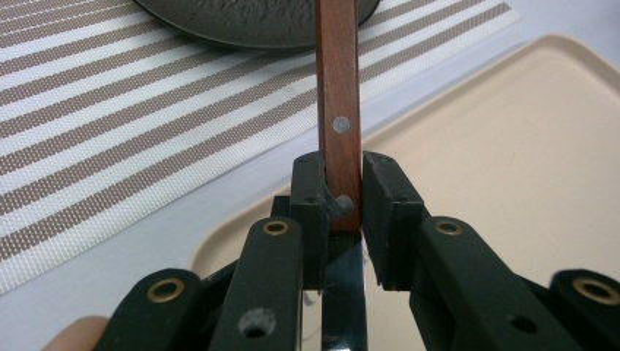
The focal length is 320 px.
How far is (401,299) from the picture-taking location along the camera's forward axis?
0.165 m

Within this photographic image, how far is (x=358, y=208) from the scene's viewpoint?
9.8 cm

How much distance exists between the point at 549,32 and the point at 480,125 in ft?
0.576

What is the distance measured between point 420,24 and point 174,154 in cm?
23.7

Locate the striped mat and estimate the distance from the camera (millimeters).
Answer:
[108,110], 189 millimeters

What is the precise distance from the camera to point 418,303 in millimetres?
75

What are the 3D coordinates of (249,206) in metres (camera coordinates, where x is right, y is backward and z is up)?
(-0.030, -0.162, -0.016)

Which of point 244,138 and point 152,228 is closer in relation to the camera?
point 152,228

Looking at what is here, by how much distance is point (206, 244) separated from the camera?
15.1 centimetres

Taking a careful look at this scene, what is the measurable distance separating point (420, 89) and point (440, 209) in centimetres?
10.0

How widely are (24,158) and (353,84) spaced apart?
18.0cm

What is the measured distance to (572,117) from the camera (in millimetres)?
250

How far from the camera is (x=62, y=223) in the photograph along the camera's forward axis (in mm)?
157

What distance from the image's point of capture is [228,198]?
6.97 inches

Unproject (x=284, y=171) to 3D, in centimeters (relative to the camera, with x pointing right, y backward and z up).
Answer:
(-1.4, -19.0, 0.2)

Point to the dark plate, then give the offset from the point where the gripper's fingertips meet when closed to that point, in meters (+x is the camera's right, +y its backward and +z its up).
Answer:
(255, 18), offset (-0.050, -0.119, 0.121)

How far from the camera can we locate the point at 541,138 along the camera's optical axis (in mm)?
235

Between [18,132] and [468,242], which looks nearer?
[468,242]

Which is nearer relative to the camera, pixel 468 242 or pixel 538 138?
pixel 468 242
